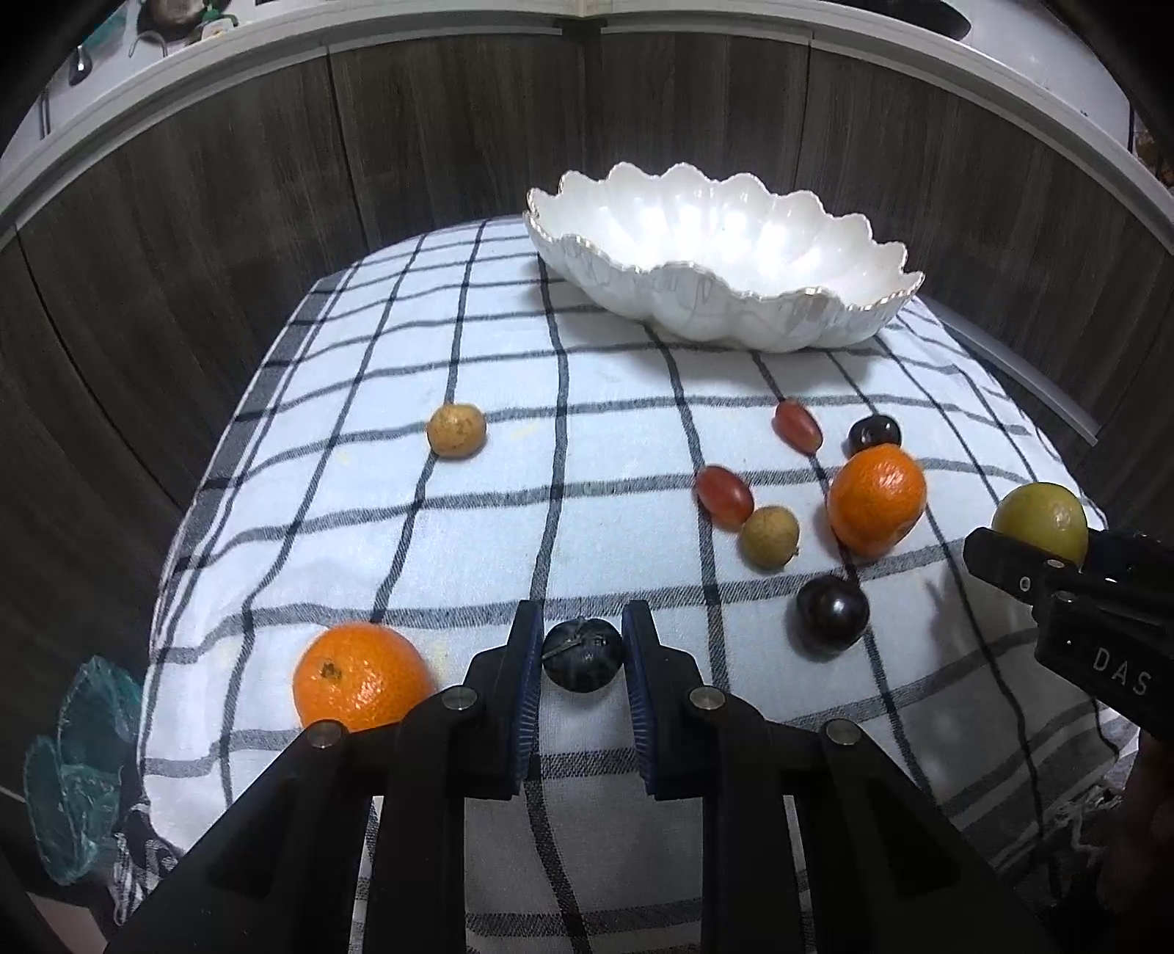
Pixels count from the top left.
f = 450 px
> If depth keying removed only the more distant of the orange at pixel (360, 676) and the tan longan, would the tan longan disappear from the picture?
Yes.
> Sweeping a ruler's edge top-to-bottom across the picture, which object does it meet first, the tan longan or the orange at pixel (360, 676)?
The tan longan.
